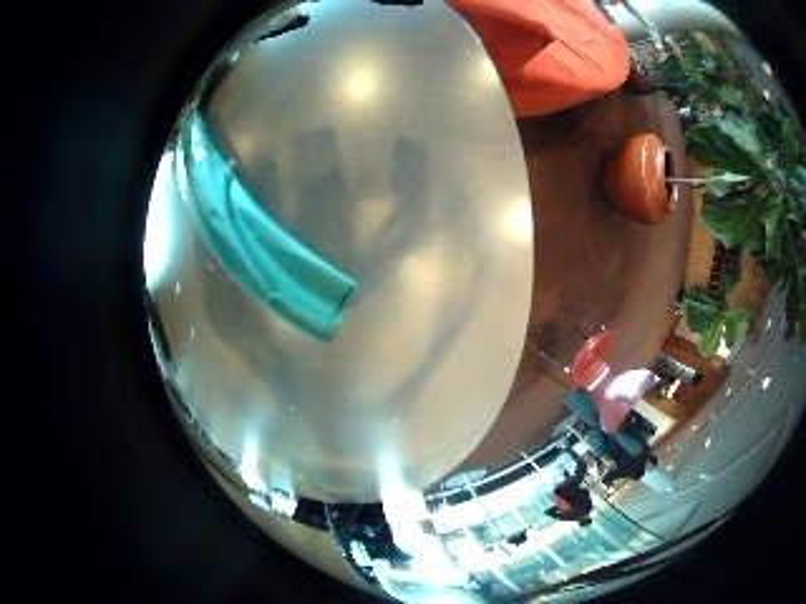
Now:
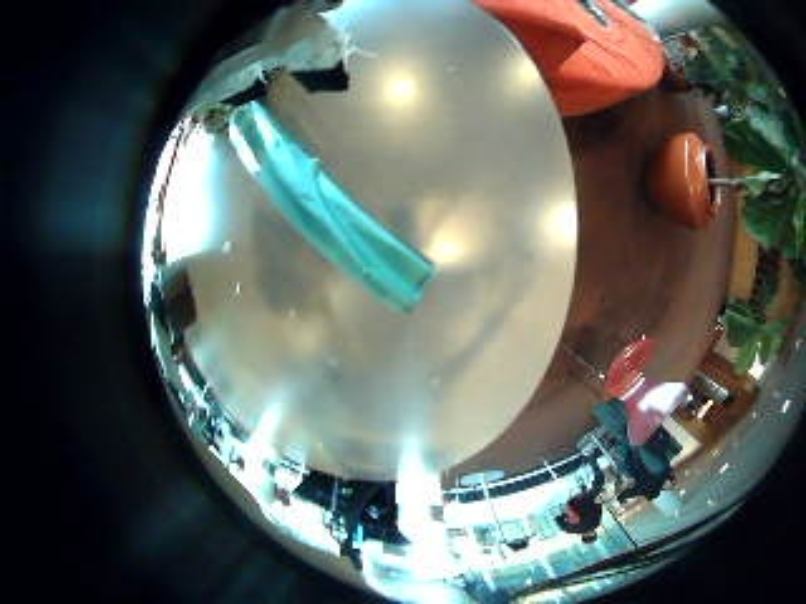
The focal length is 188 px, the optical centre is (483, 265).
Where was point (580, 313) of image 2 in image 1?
[540, 311]
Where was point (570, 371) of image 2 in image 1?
[537, 367]
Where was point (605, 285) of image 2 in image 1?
[564, 281]
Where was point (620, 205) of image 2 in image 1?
[578, 204]
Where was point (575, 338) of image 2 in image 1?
[538, 336]
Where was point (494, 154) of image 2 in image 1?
[443, 159]
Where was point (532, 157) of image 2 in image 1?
[486, 162]
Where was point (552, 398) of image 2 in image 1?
[522, 394]
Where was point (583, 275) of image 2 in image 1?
[542, 273]
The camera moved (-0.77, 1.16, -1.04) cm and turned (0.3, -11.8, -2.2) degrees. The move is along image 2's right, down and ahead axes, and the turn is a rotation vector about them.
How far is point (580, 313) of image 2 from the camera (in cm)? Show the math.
In image 1: (540, 311)
Lens distortion: too large to triangulate
Depth ≈ 117.4 cm
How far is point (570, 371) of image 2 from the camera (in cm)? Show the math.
In image 1: (537, 367)
Lens distortion: too large to triangulate
Depth ≈ 131.6 cm
